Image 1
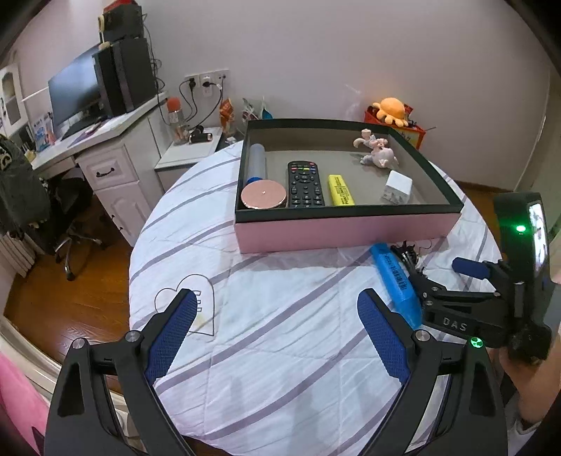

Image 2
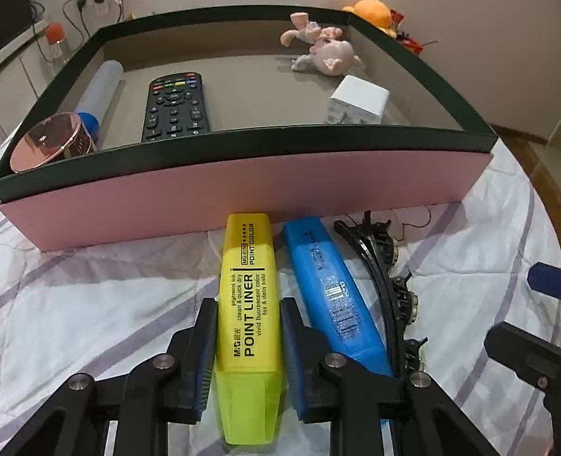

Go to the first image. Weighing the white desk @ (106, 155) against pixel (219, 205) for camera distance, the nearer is pixel (219, 205).
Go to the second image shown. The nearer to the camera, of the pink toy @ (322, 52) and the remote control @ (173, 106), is the remote control.
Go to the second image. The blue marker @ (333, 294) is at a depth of 11.7 centimetres.
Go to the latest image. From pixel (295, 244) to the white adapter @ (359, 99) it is 11.9 centimetres.
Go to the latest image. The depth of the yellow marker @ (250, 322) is 10.5 centimetres.
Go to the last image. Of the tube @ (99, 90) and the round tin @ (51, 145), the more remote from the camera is the tube.
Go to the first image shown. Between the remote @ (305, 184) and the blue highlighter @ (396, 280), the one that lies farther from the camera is the remote.
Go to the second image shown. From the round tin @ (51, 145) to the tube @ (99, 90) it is 11.6 centimetres.
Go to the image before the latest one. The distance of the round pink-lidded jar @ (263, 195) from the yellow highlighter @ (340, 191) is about 11.5 centimetres.
